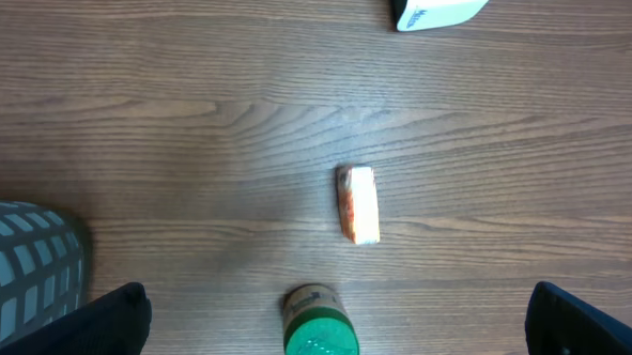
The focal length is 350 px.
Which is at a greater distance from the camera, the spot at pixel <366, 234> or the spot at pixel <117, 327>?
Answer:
the spot at pixel <366, 234>
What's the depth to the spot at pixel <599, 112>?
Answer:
0.411 metres
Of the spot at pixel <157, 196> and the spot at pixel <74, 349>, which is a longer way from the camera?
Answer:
the spot at pixel <157, 196>
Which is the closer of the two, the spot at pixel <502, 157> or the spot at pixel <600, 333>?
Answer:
the spot at pixel <600, 333>
